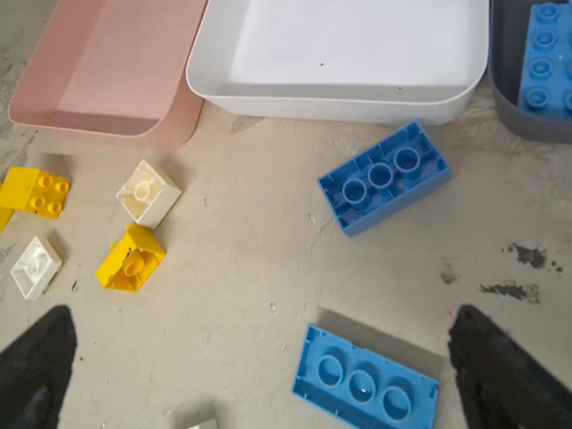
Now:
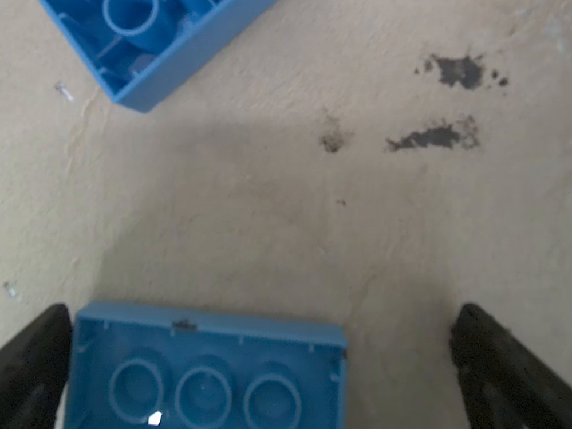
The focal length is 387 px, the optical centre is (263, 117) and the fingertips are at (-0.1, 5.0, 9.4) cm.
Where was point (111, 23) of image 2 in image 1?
[345, 197]
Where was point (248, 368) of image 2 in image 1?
[386, 377]
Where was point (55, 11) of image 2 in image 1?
[322, 187]
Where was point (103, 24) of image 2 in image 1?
[342, 196]
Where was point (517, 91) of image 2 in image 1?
[568, 277]
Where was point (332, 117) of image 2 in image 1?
[448, 263]
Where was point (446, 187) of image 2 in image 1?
[516, 322]
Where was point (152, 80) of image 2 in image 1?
[359, 225]
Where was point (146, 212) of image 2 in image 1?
[342, 287]
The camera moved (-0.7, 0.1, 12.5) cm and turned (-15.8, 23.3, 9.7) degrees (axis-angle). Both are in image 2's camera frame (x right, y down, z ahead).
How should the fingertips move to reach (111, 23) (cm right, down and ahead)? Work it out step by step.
In image 1: (345, 197)
Lens distortion: small
Corrected for the turn = (345, 197) rotated by (15.8, -23.3, -9.7) degrees = (188, 87)
Disparity in x = 188 − 111 = 77 px
Pixels from centre = 188 − 263 = -75 px
Depth = (focal length × move right − pixels from centre × move ahead) ÷ disparity = (387 × (-0.7) − (-75) × 12.5) ÷ 77 = (-270.9 − (-937.5)) ÷ 77 = 666.6 ÷ 77 = 8.7 cm
Right of the camera = (x − centre x) × depth ÷ focal length = (111 − 263) × 8.7 ÷ 387 = -3.4 cm
Down from the camera = (y − centre y) × depth ÷ focal length = (23 − 117) × 8.7 ÷ 387 = -2.1 cm
Offset = (right, down, depth) − fingertips = (-3.4, -2.1, 8.7) − (-0.1, 5.0, 9.4) = (-3.3, -7.1, -0.7) cm
Would the fingertips close on that exact spot? no
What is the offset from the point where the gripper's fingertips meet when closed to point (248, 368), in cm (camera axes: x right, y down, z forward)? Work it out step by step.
In image 1: (386, 377)
Lens distortion: small
Corrected for the turn = (386, 377) rotated by (15.8, -23.3, -9.7) degrees = (246, 226)
Disparity in y = 226 − 368 = -142 px
Pixels from centre = 226 − 117 = 109 px
Depth = (focal length × move down − pixels from centre × move ahead) ÷ disparity = (387 × 0.1 − 109 × 12.5) ÷ (-142) = (38.7 − 1362.5) ÷ (-142) = -1323.8 ÷ (-142) = 9.3 cm
Right of the camera ≈ -0.4 cm
Down from the camera ≈ 5.7 cm
Offset = (right, down, depth) − fingertips = (-0.4, 5.7, 9.3) − (-0.1, 5.0, 9.4) = (-0.3, 0.7, -0.1) cm
Would the fingertips close on that exact spot? yes
